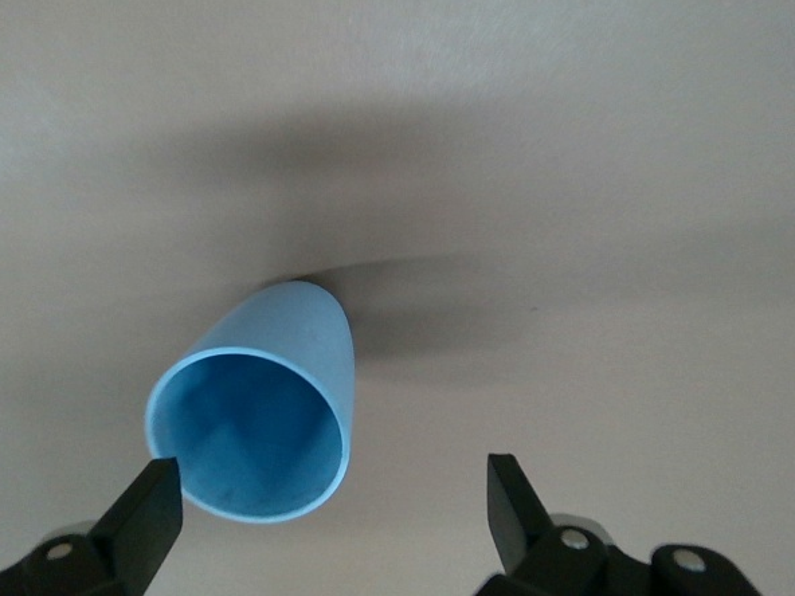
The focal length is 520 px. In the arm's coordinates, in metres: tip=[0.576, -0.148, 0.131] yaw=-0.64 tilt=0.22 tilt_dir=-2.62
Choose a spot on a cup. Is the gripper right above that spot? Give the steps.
Cup: at (253, 411)
Spot straight below the gripper: (345, 411)
Error right in the image ≈ -0.053 m
Error up in the image ≈ -0.034 m
Image right, in the arm's axes = (cos(yaw), sin(yaw)) = (cos(-0.64), sin(-0.64)) = (0.802, -0.597)
Image up, in the arm's axes = (-sin(yaw), cos(yaw)) = (0.597, 0.802)
Move = error right × image right + error up × image up = -0.053 × (0.802, -0.597) + (-0.034) × (0.597, 0.802) = (-0.063, 0.004) m
New position = tip + move = (0.576, -0.148) + (-0.063, 0.004) = (0.513, -0.144) m
Length of the move = √((-0.063)² + 0.004²) = 0.063 m
Lined up (within 0.02 m)? 0.063 ≥ 0.02, so no
